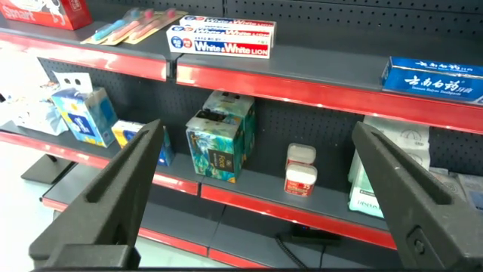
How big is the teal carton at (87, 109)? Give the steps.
Physical span ~ 24.6 cm
Endpoints: (65, 73), (109, 144)
Apparent span = sqrt((109 - 65)**2 + (144 - 73)**2) = 84 px
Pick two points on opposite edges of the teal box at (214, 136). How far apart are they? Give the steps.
Physical span ~ 18.9 cm
Endpoints: (213, 177), (216, 113)
Apparent span = sqrt((216 - 213)**2 + (177 - 113)**2) = 64 px
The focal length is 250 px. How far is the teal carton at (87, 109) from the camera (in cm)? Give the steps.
Distance = focal length * physical span / apparent span = 250 * 24.6 / 84 = 73.2 cm
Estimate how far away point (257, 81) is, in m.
0.445
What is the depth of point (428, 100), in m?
0.390
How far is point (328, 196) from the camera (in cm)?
71.2
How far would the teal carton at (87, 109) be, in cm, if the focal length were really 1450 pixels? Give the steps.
Distance = focal length * physical span / apparent span = 1450 * 24.6 / 84 = 424.6 cm
